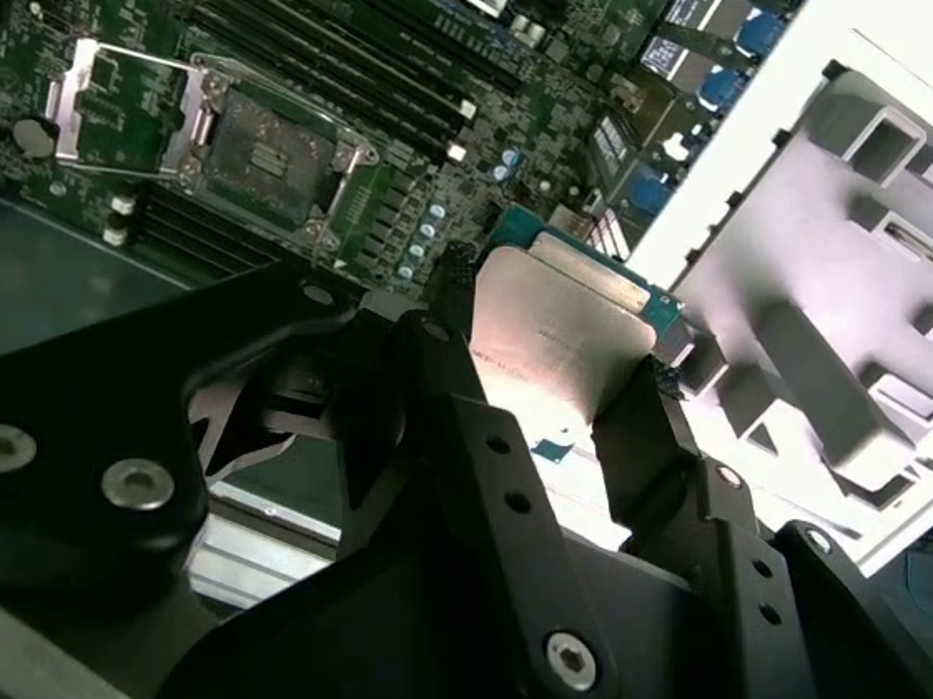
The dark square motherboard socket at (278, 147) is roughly 6 cm across.
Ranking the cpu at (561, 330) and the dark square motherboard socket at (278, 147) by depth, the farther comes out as the dark square motherboard socket.
